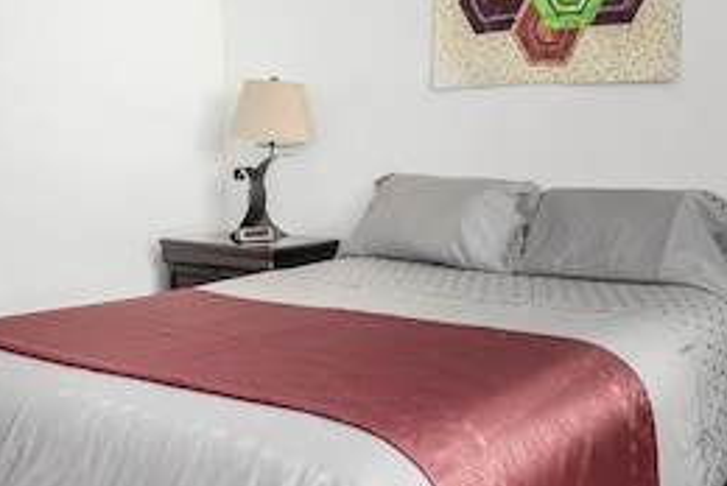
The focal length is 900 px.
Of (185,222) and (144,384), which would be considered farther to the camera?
(185,222)

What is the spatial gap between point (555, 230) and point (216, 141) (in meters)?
2.14

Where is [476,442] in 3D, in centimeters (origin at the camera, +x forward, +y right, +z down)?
(148, 19, 32)

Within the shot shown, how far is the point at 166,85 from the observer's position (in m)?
4.30

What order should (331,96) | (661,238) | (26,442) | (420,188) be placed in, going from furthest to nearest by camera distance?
(331,96)
(420,188)
(661,238)
(26,442)

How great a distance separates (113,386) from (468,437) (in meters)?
0.67

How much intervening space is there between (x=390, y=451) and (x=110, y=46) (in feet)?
10.3

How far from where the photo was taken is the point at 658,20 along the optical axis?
303cm

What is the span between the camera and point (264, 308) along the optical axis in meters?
2.46

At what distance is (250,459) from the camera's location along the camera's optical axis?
1.42m

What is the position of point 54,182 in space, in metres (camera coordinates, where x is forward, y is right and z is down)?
(3.92, -1.27, -0.27)

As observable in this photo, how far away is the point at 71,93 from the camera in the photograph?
3.94m

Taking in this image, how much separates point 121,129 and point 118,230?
0.45 m

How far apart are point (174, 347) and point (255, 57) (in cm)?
261

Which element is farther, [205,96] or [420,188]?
[205,96]

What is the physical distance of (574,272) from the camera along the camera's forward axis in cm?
287

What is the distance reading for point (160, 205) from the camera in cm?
435

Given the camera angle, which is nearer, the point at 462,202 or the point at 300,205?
the point at 462,202

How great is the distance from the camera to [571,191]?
10.2 ft

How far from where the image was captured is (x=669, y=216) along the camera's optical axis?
2.79 meters

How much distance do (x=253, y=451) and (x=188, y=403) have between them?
219 mm

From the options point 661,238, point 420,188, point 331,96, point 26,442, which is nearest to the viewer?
point 26,442

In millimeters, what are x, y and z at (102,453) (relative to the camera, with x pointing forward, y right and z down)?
(1600, -425, 342)
